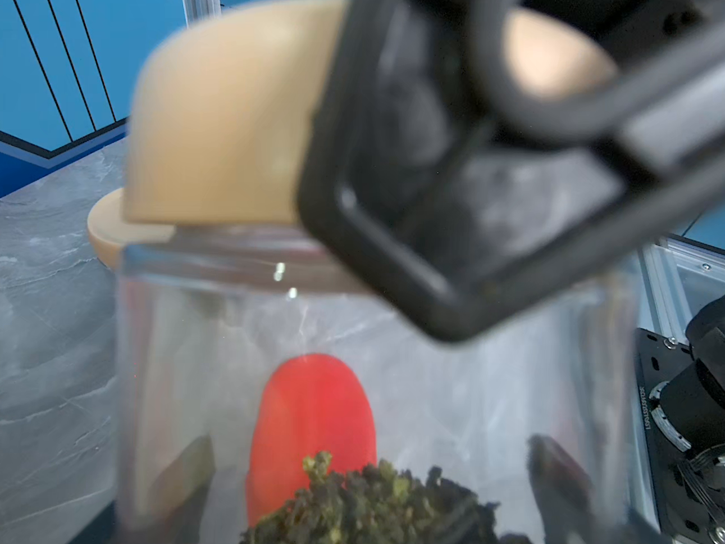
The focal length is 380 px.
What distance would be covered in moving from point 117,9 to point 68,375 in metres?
0.469

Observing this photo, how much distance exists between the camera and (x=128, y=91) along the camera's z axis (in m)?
0.569

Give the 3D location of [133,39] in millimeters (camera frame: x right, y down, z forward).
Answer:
(-338, -324, 543)

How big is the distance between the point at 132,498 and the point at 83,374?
1.040 ft

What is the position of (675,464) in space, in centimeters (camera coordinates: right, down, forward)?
(26.9, 15.3, 33.0)

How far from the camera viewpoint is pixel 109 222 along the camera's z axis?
28.6 centimetres

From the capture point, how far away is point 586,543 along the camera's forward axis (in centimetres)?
7.5

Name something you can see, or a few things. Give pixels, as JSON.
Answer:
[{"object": "tea leaves", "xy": [383, 521]}, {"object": "clear beige-lidded jar", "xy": [190, 350]}]

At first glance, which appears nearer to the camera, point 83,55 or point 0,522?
point 0,522

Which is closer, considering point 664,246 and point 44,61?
point 44,61

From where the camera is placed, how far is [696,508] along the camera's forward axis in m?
0.309

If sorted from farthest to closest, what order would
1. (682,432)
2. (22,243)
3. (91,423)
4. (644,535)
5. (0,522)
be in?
1. (22,243)
2. (682,432)
3. (91,423)
4. (0,522)
5. (644,535)

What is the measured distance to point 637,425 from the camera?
35.5 centimetres

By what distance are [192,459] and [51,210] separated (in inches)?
19.74

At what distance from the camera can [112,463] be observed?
0.946ft

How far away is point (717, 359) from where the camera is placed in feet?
0.944

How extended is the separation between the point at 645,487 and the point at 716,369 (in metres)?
0.108

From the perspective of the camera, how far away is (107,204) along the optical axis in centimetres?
29.7
